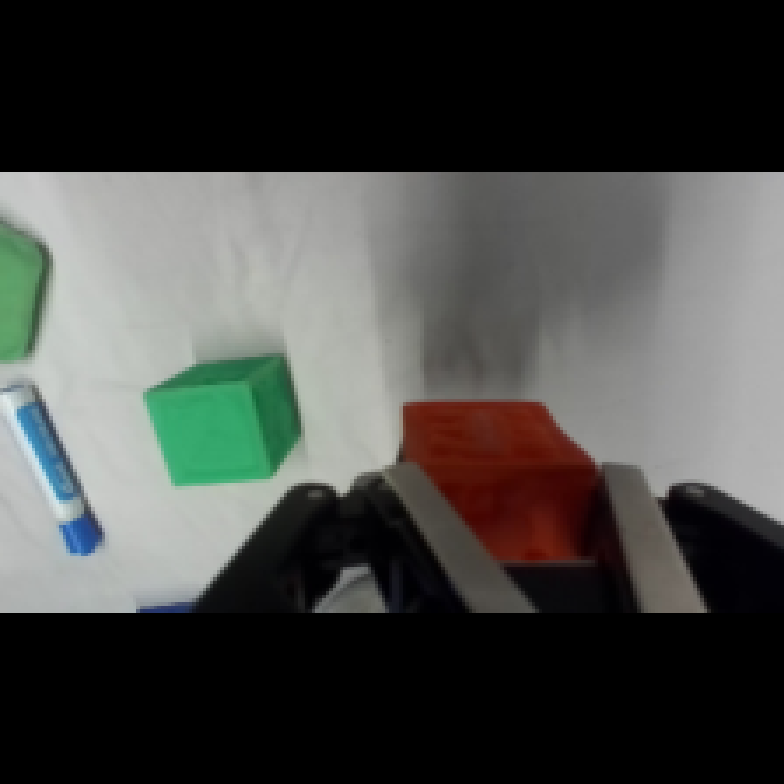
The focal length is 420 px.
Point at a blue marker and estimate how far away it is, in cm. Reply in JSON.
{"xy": [50, 470], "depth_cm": 27.0}
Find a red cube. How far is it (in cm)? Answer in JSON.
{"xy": [488, 453], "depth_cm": 12.0}
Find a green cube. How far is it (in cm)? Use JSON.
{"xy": [222, 418], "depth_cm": 20.9}
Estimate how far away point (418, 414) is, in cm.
14.7
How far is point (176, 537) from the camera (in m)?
0.29
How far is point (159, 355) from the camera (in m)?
0.25
